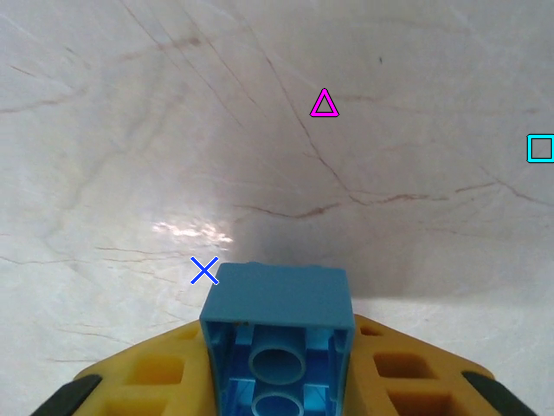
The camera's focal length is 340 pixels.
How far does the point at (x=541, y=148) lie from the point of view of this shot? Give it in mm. 79 mm
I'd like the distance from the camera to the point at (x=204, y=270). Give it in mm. 111 mm
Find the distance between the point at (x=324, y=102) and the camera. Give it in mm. 84 mm
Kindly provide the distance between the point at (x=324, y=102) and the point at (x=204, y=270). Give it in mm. 64 mm
